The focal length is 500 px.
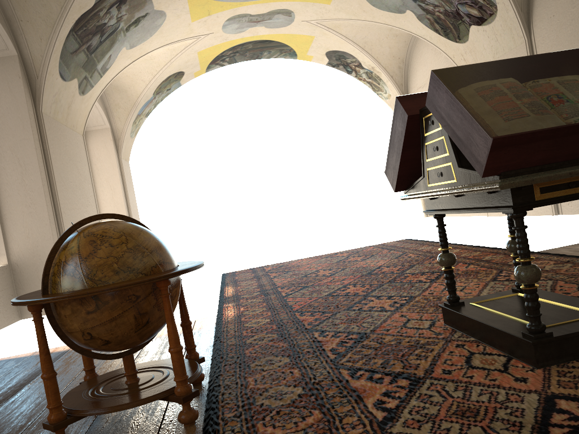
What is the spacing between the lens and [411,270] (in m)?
7.47

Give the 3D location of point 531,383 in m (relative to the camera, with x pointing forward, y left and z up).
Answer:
(2.85, -1.38, -0.89)

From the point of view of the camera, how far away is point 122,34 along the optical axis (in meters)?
12.7

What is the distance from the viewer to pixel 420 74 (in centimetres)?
1808

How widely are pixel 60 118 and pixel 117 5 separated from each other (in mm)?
2909

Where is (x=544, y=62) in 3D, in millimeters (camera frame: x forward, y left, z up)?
(3259, -1656, 1070)

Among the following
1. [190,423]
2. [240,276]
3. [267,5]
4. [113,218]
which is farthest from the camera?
[267,5]

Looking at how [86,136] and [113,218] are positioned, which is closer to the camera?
[113,218]

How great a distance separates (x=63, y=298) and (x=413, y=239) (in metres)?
9.91

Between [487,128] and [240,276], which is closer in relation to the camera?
[487,128]

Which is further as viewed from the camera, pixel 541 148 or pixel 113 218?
pixel 113 218

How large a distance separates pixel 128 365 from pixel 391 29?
16.5m

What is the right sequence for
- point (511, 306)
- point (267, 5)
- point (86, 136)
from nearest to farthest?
point (511, 306), point (267, 5), point (86, 136)

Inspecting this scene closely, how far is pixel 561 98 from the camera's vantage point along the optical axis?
116 inches

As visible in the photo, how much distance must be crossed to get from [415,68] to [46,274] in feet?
57.6

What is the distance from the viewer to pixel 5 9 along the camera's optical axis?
9.64 meters

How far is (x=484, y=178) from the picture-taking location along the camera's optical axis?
302 centimetres

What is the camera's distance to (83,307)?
3081mm

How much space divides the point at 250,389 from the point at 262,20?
15.1m

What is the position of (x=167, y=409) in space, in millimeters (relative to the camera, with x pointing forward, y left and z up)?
(3534, 859, -1290)

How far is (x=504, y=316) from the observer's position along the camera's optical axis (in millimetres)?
3642

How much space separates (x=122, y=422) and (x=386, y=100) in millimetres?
19223

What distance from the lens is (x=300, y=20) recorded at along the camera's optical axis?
16.7 meters
